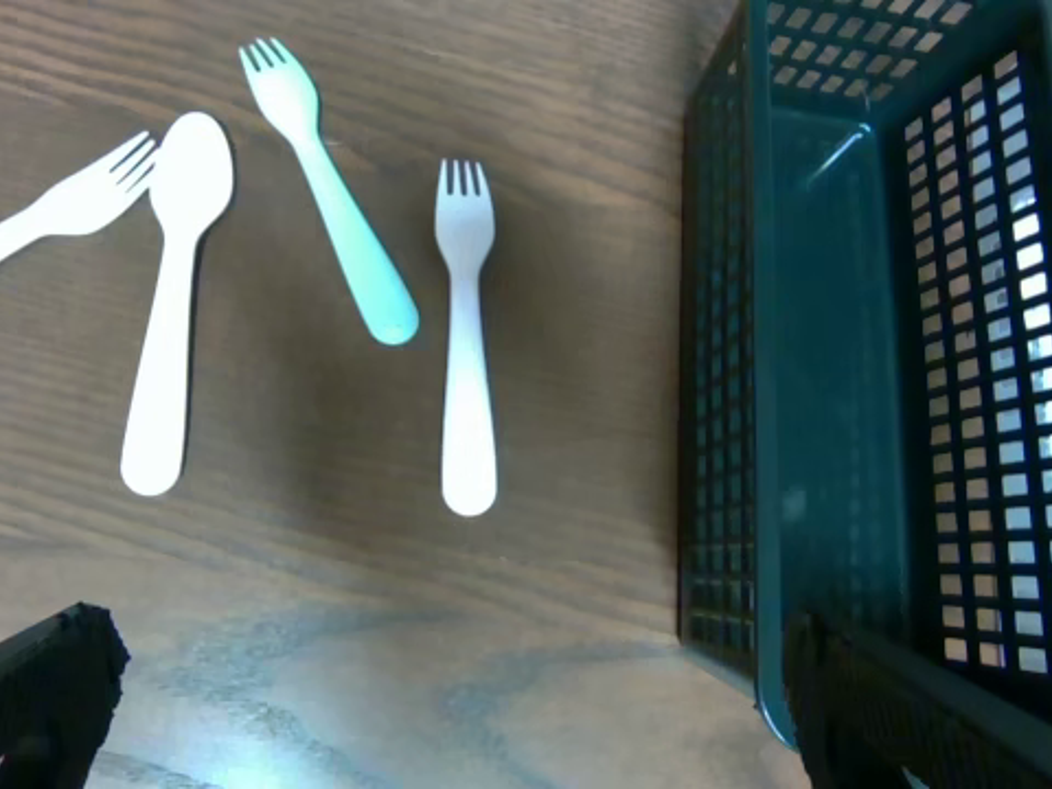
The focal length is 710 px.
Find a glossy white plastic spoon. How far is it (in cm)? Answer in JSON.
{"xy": [191, 178], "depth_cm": 30.4}
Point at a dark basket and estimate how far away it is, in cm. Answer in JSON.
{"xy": [904, 483], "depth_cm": 31.0}
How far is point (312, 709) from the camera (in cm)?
26.4
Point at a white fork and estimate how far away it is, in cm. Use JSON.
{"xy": [465, 222], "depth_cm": 31.5}
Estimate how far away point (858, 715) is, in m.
0.079
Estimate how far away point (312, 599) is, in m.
0.274
